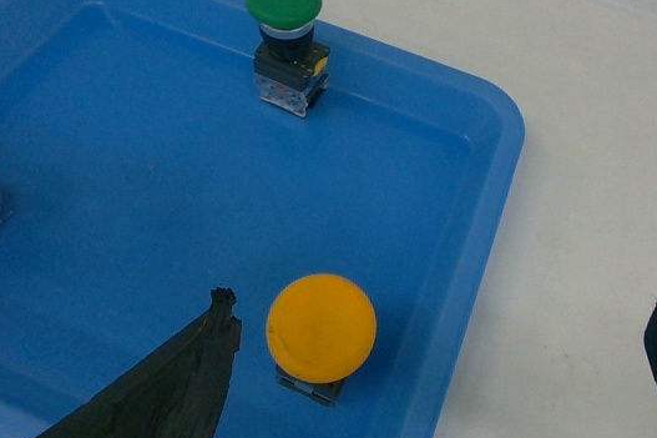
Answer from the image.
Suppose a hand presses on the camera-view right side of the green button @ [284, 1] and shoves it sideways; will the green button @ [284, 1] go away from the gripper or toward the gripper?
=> away from the gripper
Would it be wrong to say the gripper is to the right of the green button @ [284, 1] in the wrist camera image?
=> no
